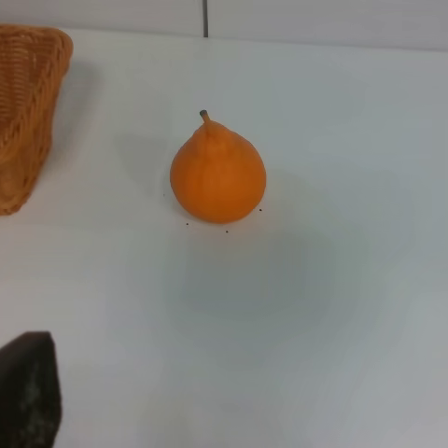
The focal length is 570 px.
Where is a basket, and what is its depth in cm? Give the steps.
Position in the image: (11, 67)
Edges: (13, 25), (13, 212)
Span in pixels = 212 - 25 = 187 px
Real span: about 17.8 cm
Distance = focal length * real span / span in pixels = 570 * 17.8 / 187 = 54.3 cm
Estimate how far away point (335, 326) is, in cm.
43.5
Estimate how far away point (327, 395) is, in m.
0.399
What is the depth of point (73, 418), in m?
0.385
